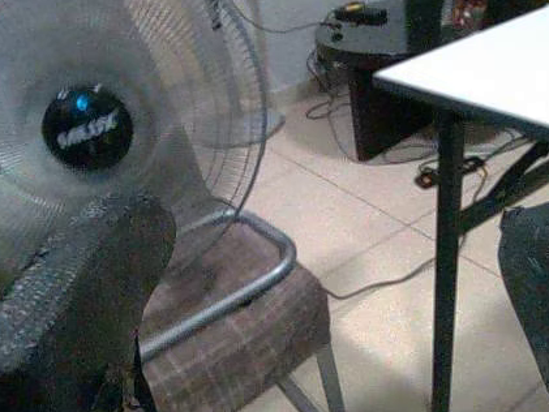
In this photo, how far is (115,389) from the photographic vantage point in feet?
0.250

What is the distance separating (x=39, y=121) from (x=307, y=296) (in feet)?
1.269

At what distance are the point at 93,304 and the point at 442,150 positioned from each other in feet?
1.889

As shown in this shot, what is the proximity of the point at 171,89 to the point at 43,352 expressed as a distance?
0.537 metres

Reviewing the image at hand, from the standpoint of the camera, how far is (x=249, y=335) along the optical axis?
2.198 feet

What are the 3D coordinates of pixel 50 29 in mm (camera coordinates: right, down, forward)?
(-220, -173, 516)

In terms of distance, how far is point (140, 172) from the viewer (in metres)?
0.580

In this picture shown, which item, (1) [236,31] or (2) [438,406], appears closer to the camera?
(1) [236,31]

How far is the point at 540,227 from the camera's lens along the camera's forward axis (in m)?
0.084

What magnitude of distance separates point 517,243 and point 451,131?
1.688 ft

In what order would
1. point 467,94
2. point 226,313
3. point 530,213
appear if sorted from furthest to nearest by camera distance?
point 226,313 → point 467,94 → point 530,213

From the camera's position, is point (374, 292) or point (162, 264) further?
point (374, 292)

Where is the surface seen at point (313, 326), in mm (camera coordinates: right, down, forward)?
(53, 161, 723)

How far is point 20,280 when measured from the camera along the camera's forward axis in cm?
6.9

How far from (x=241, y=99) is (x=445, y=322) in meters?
0.423

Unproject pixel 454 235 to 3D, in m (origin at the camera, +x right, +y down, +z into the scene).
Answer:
(0.225, 0.037, 0.663)

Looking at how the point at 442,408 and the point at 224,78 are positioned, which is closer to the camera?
the point at 224,78

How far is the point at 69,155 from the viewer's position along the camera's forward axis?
52.8 cm

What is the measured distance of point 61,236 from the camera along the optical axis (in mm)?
78

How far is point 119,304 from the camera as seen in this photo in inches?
3.06

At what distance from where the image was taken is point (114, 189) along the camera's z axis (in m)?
0.568

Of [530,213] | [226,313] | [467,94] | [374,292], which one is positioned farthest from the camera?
[374,292]

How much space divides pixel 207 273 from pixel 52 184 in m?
0.273
